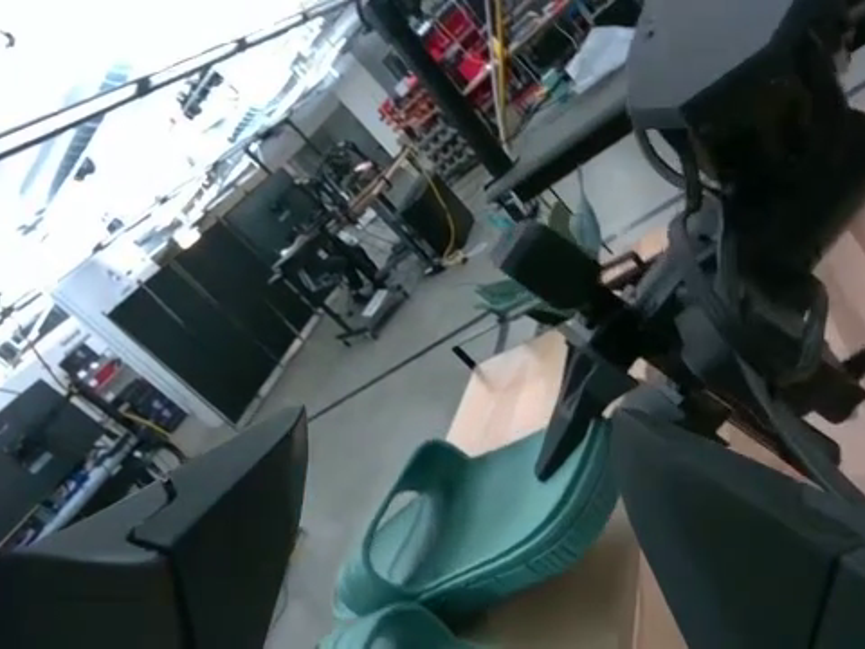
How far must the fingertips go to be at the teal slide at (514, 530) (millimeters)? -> 205mm
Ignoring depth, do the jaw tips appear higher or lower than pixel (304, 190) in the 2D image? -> lower
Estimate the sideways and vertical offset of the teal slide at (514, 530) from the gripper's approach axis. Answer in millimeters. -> right by 42mm and down by 139mm
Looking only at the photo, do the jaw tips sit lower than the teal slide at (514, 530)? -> no
